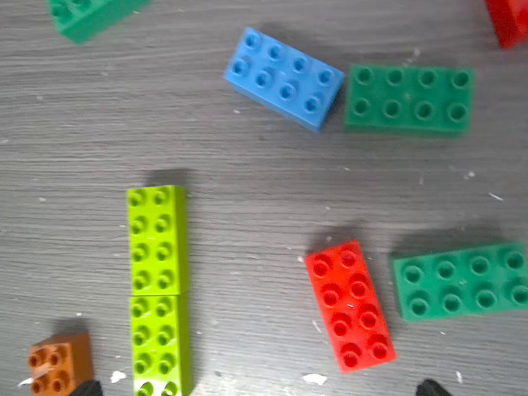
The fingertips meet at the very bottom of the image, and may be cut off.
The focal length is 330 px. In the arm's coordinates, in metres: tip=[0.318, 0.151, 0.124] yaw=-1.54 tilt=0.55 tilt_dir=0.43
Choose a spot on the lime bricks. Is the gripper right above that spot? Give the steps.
Lime bricks: at (161, 293)
Spot straight below the gripper: (308, 301)
Error right in the picture ≈ -0.088 m
Error up in the picture ≈ 0.005 m
Picture right, in the arm's axes = (cos(yaw), sin(yaw)) = (cos(-1.54), sin(-1.54)) = (0.031, -1.000)
Picture up, in the arm's axes = (-sin(yaw), cos(yaw)) = (1.000, 0.031)
Move = error right × picture right + error up × picture up = -0.088 × (0.031, -1.000) + 0.005 × (1.000, 0.031) = (0.002, 0.088) m
New position = tip + move = (0.318, 0.151) + (0.002, 0.088) = (0.320, 0.239) m
Length of the move = √(0.002² + 0.088²) = 0.088 m
Lined up (within 0.02 m)? 0.088 ≥ 0.02, so no
